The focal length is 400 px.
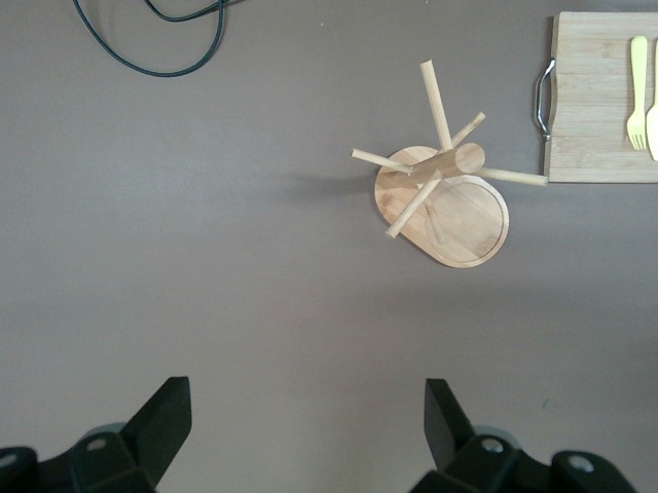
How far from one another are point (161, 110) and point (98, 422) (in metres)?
0.503

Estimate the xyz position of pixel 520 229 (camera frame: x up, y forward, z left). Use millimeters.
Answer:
(33, 614, -291)

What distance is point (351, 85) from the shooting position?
0.585 m

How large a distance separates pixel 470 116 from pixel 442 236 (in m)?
0.184

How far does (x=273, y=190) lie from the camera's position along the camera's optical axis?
23.63 inches

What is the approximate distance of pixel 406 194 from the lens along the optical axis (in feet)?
1.952

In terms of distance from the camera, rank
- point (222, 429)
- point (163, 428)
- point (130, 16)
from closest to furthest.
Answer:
point (163, 428) → point (130, 16) → point (222, 429)

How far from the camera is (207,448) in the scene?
2.114 feet

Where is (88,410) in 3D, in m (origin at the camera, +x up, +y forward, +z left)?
(-0.256, 0.633, 0.390)

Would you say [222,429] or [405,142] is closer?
[405,142]

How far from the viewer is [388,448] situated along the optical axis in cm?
65.0

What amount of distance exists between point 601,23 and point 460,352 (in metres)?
0.525

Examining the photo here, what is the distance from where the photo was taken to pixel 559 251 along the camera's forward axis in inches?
24.35

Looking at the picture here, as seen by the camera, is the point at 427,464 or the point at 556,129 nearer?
the point at 556,129

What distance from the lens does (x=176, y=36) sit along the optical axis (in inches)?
22.56

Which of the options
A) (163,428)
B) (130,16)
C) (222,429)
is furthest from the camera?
(222,429)

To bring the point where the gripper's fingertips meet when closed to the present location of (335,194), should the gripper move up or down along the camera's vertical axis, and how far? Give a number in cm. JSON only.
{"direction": "up", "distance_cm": 14.7}

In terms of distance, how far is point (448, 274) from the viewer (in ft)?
2.032

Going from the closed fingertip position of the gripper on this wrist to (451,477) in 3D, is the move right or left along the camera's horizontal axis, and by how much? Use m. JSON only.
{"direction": "right", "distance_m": 0.038}

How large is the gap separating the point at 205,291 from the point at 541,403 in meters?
0.571

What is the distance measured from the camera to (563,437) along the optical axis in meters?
0.653

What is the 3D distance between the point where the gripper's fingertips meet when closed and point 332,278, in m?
0.453

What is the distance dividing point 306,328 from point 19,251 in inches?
17.93

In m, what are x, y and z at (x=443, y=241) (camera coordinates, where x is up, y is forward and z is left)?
(0.014, 0.603, -0.168)

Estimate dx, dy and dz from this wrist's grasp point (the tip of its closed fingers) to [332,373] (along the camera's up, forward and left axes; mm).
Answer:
(-133, 470, -11)

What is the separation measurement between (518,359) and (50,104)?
2.676 ft

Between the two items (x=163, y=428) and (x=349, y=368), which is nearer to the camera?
(x=163, y=428)
